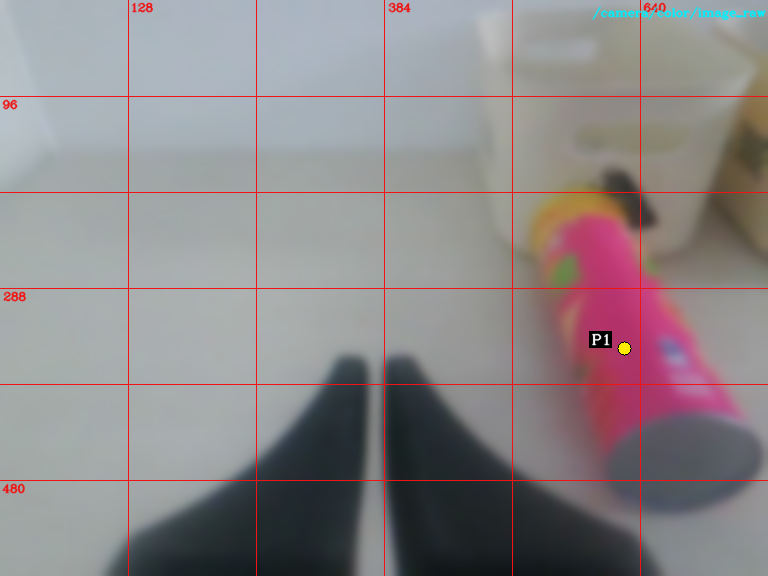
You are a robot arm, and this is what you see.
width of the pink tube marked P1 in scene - 6 centimetres.
